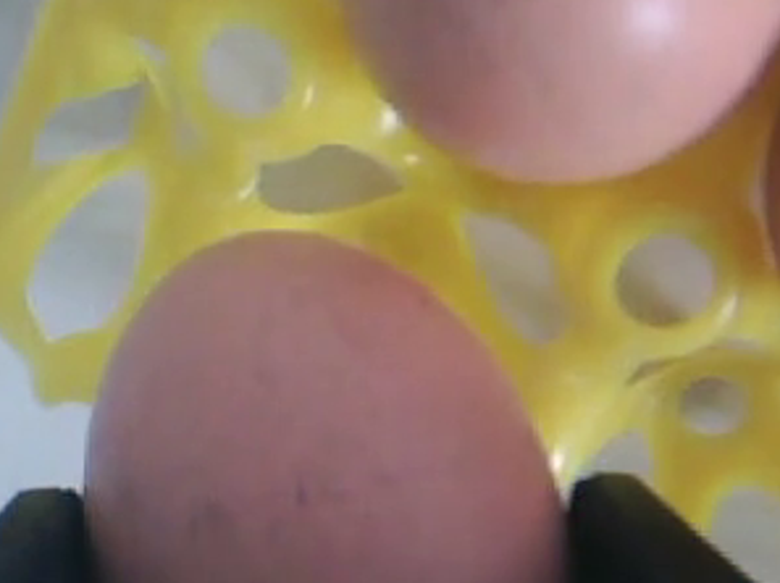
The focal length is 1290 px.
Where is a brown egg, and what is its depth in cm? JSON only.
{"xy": [321, 495], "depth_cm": 10.0}
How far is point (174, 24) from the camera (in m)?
0.14
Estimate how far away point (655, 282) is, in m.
0.13
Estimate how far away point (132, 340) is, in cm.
11.7
